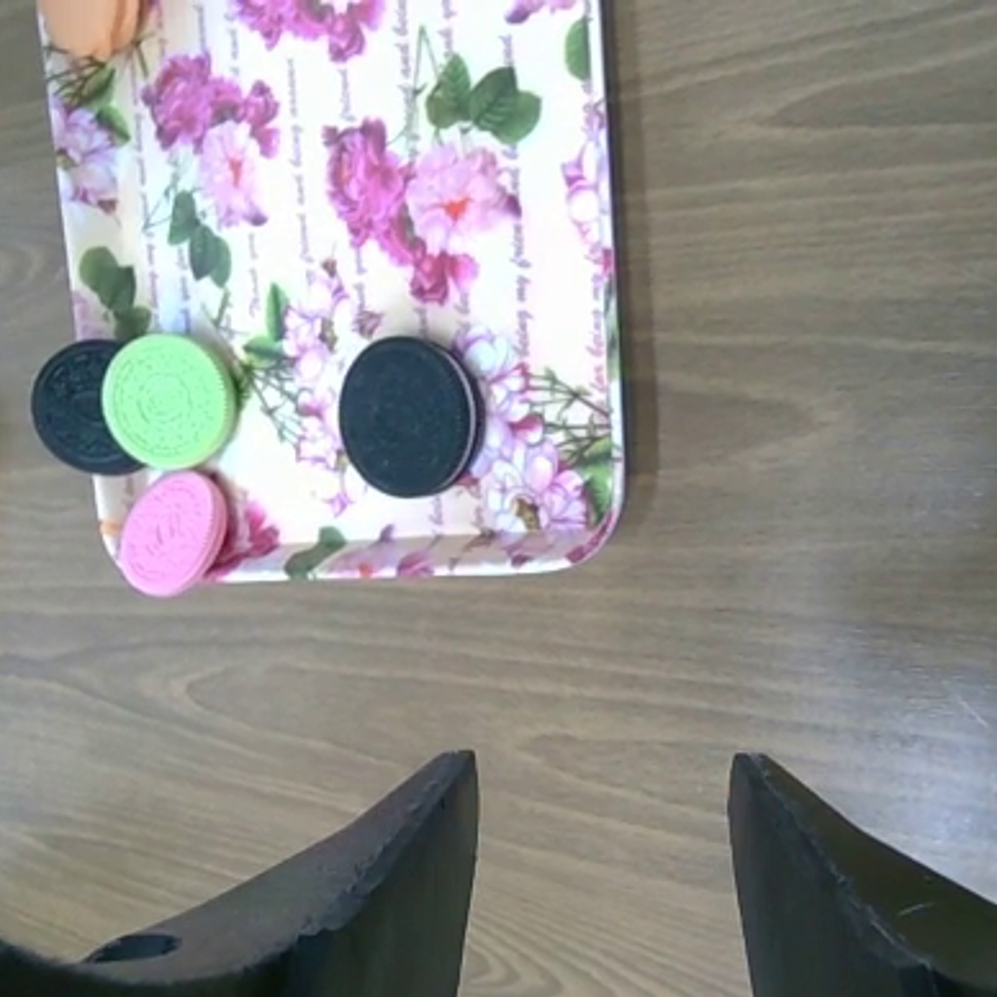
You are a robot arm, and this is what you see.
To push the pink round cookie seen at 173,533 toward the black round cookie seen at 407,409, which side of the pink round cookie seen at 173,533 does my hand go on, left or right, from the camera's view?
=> left
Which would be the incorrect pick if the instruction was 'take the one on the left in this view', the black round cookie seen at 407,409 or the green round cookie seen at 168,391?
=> the black round cookie
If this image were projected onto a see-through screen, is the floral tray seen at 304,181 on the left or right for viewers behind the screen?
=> right
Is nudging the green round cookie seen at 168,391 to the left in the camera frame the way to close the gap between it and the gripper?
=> no
